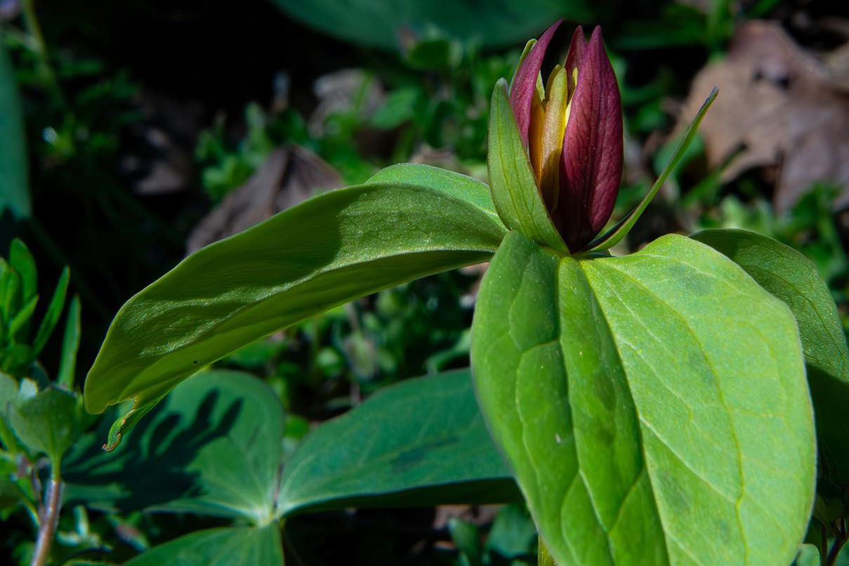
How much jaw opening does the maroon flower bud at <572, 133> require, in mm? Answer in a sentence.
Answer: A grasp on the maroon flower bud at <572, 133> requires a jaw opening of about 19 millimetres.
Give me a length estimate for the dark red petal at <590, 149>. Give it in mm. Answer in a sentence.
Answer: A ruler laid along the dark red petal at <590, 149> would read about 41 millimetres.
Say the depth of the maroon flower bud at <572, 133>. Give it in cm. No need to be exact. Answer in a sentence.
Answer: From the viewpoint of this photo, the maroon flower bud at <572, 133> is 24 centimetres away.
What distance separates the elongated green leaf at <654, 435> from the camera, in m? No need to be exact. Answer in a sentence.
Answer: The depth of the elongated green leaf at <654, 435> is 0.22 metres.
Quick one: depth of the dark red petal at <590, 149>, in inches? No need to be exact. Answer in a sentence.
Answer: From the lens, the dark red petal at <590, 149> is about 10 inches away.
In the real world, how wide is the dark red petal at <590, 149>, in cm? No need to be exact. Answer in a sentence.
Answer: Edge to edge, the dark red petal at <590, 149> spans 1 centimetre.
